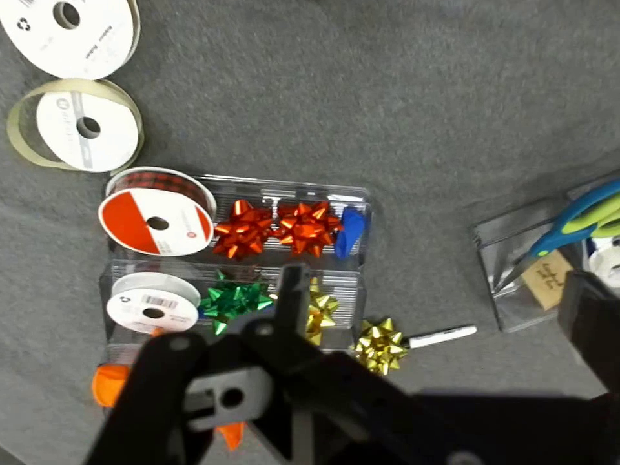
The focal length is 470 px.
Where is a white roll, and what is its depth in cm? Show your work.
Position in the image: (74, 36)
Edges: (11, 40), (137, 40)
Size in the image = 137 - 11 = 126 px
True size ~ 9.7 cm
Distance = focal length * true size / size in the image = 470 * 9.7 / 126 = 36.2 cm
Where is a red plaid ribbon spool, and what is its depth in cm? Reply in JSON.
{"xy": [157, 208], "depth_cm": 41.8}
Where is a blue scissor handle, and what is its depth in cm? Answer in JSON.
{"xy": [556, 237], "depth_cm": 47.7}
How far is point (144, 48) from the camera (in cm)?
40.4
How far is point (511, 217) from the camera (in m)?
0.532
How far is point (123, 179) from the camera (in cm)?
41.0
